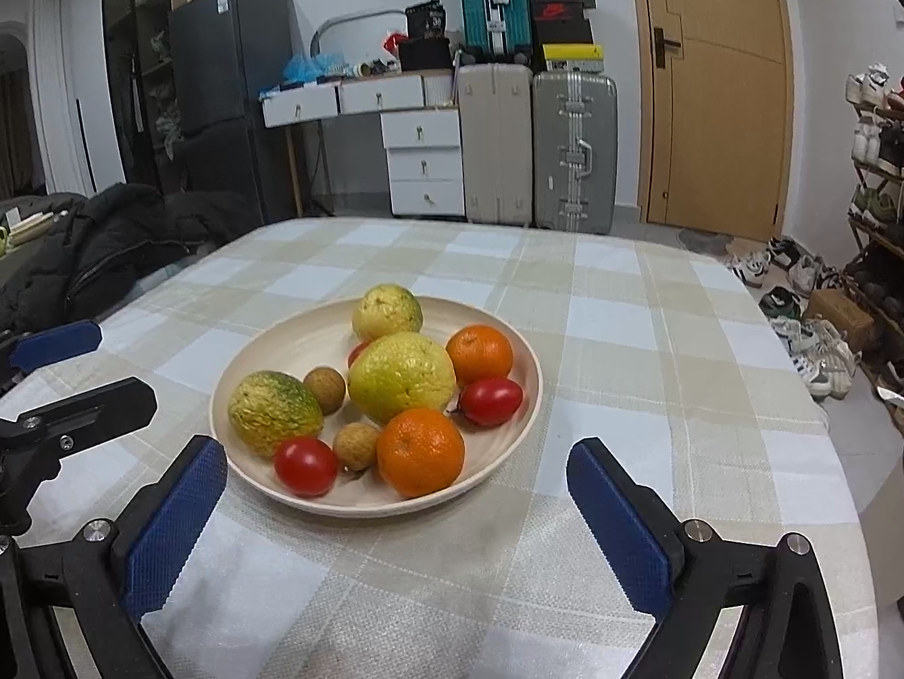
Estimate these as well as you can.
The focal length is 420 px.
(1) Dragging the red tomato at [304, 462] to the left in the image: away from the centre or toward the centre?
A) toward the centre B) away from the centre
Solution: B
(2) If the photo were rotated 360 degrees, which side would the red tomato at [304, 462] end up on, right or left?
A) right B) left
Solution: B
